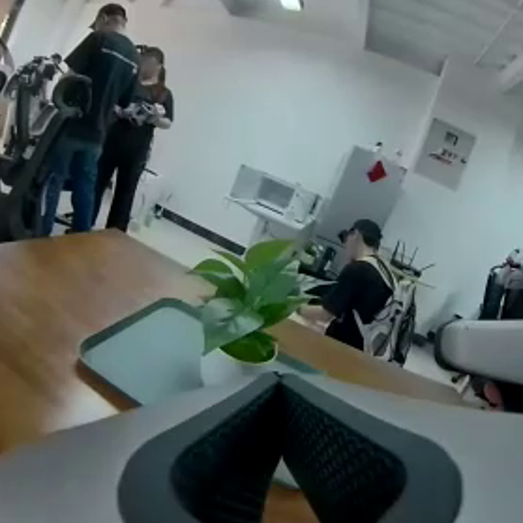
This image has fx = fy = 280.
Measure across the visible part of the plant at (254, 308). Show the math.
Real size ≈ 14.7 cm
Endpoints: (247, 253), (262, 361)
Size in pixels = √((262 − 247)² + (361 − 253)²) = 109 px
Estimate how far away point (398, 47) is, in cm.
282.4
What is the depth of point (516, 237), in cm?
257.1
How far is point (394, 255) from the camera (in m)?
2.742
